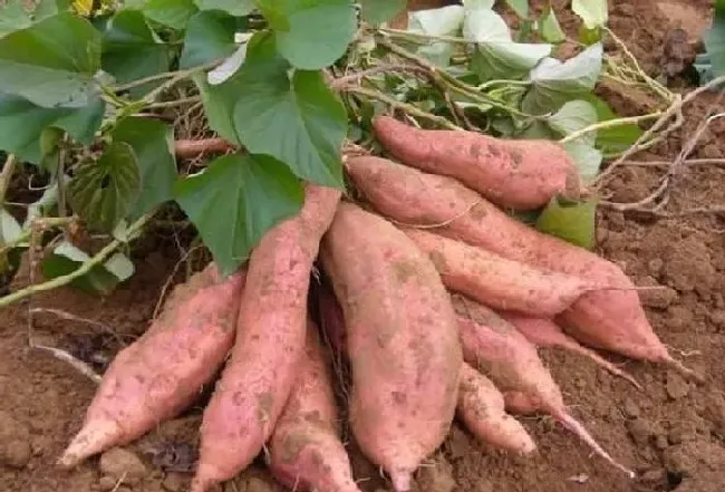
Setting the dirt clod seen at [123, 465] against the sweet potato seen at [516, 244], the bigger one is the sweet potato.
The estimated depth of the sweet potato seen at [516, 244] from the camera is 106.0 centimetres.
